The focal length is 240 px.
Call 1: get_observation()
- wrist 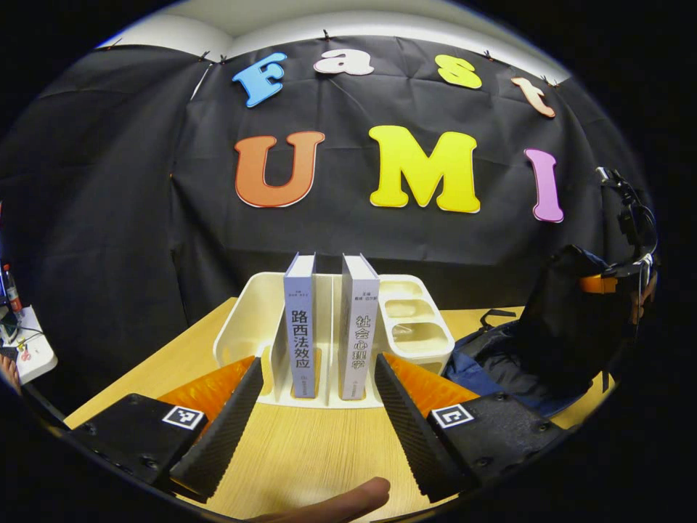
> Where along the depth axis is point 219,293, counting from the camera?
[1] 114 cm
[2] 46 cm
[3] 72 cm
3
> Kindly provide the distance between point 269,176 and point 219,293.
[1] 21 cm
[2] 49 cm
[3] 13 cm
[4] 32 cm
2
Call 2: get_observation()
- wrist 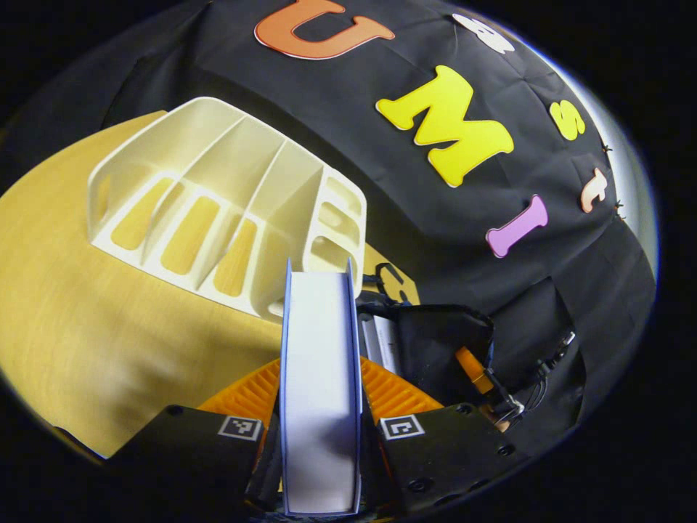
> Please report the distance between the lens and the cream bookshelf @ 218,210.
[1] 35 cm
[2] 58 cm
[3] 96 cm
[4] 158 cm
1
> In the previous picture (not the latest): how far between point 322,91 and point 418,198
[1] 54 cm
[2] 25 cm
1
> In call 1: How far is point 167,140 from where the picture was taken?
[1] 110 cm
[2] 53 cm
2
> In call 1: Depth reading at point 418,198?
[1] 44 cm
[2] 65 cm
2
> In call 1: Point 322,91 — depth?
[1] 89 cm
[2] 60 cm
2
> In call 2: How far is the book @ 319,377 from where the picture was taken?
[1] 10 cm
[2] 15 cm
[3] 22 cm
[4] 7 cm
1
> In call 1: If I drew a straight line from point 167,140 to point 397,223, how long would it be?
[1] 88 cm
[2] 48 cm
1
